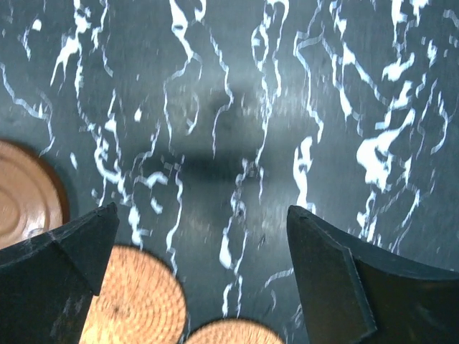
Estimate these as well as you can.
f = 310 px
**Question:** If the gripper were to line up with the smaller-looking woven coaster at <245, 330>, would it shift left or right?
**Answer:** right

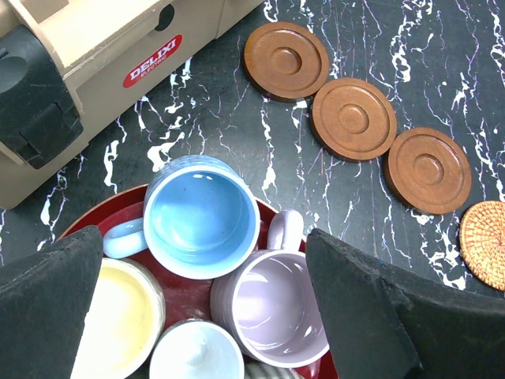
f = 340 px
**Question:** If the gripper were to line up with the smaller-looking woven coaster at <499, 237>, would it shift left or right?
**Answer:** right

